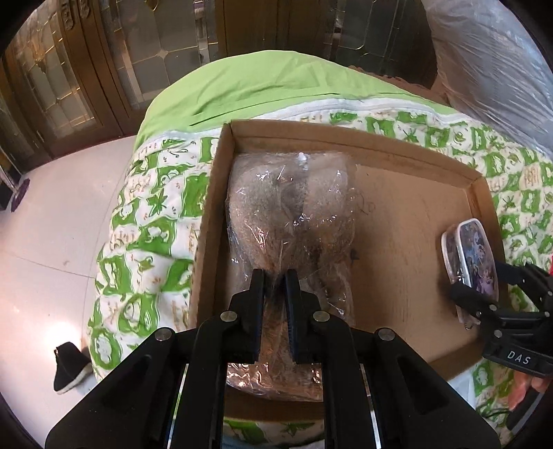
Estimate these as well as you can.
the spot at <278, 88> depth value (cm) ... 21.5
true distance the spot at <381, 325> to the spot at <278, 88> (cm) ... 26.7
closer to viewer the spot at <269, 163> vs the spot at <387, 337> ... spot at <387, 337>
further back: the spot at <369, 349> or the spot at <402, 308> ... spot at <402, 308>
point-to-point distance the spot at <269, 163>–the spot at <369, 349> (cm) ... 13.2
